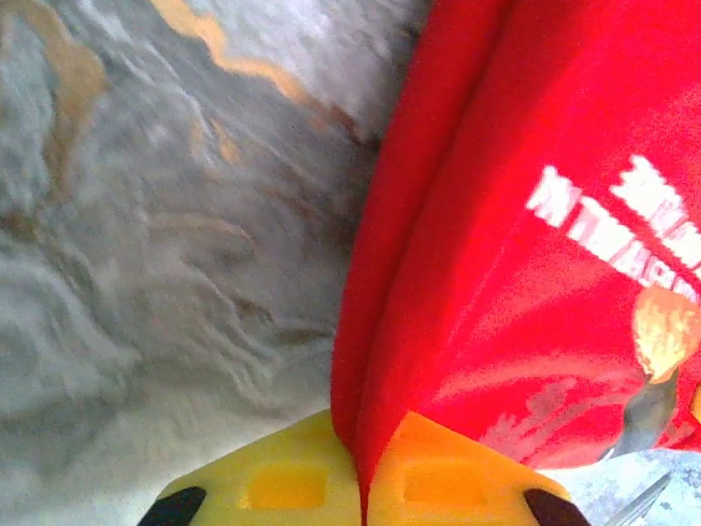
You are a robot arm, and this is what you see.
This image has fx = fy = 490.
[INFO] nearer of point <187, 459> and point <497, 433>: Point <187, 459>
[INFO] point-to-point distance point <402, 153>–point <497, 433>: 9.0 cm
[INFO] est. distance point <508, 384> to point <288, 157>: 8.2 cm
